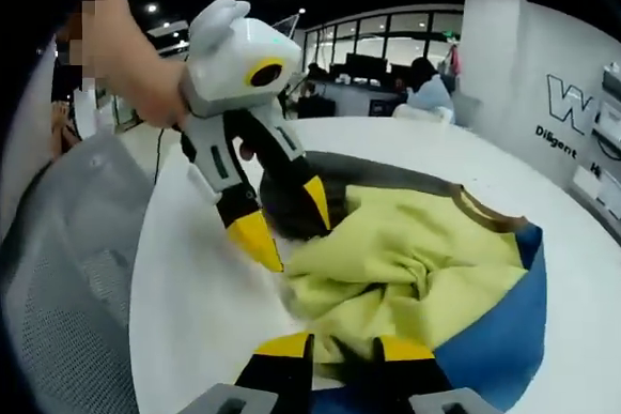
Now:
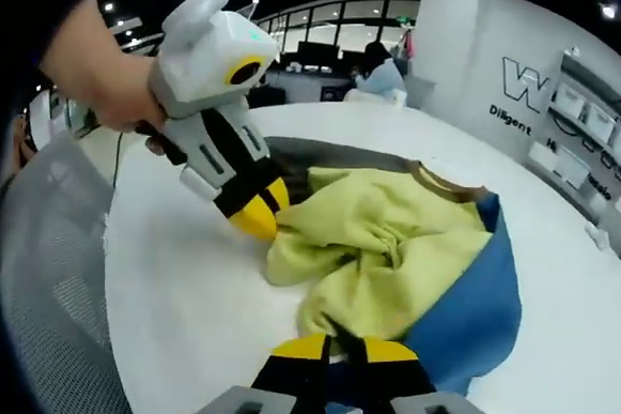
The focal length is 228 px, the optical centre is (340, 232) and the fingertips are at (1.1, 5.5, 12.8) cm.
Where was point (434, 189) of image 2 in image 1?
[473, 216]
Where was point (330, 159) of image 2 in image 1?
[368, 178]
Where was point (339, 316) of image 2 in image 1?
[350, 341]
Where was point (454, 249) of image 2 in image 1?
[484, 284]
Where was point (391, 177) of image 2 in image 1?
[430, 200]
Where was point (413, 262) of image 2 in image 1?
[437, 294]
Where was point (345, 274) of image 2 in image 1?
[366, 301]
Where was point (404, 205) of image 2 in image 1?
[439, 232]
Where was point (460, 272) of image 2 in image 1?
[485, 308]
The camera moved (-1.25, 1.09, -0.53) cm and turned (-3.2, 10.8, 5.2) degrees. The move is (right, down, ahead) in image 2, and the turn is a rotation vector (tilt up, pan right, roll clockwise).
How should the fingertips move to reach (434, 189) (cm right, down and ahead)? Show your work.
Match in image 1: (473, 216)
Lens distortion: too large to triangulate
Depth by eye ≈ 32.5 cm
Right of the camera ≈ 14.5 cm
Down from the camera ≈ -6.6 cm
Offset = (right, down, depth) − fingertips = (14.5, -6.6, 32.5) − (1.1, 5.5, 12.8) = (13.4, -12.1, 19.7) cm
Would the fingertips close on that exact spot? no
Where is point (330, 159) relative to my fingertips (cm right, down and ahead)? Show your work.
Match in image 1: (368, 178)
Lens distortion: too large to triangulate
Depth by eye ≈ 33.4 cm
Right of the camera ≈ -1.4 cm
Down from the camera ≈ -11.1 cm
Offset = (right, down, depth) − fingertips = (-1.4, -11.1, 33.4) − (1.1, 5.5, 12.8) = (-2.5, -16.6, 20.6) cm
Would the fingertips close on that exact spot? no
